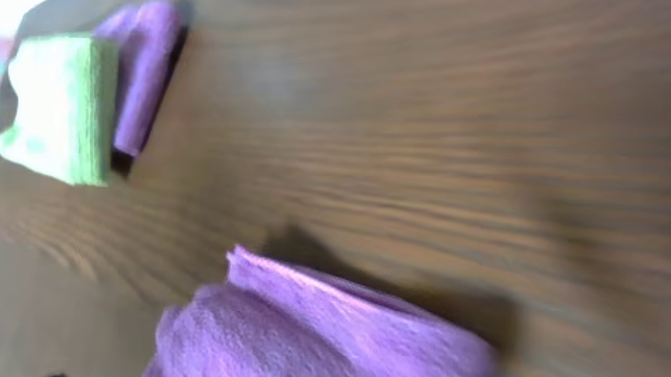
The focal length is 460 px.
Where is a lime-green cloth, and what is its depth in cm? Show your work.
Pixel: (62, 68)
Edge pixels: (50, 175), (66, 35)
Apparent size = √((66 - 50)² + (175 - 35)²) = 141 px
Physical size ≈ 11.3 cm
Depth = focal length × physical size / apparent size = 460 × 11.3 / 141 = 36.9 cm
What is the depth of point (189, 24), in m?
0.377
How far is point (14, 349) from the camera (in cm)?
46.7
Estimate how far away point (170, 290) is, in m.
0.312
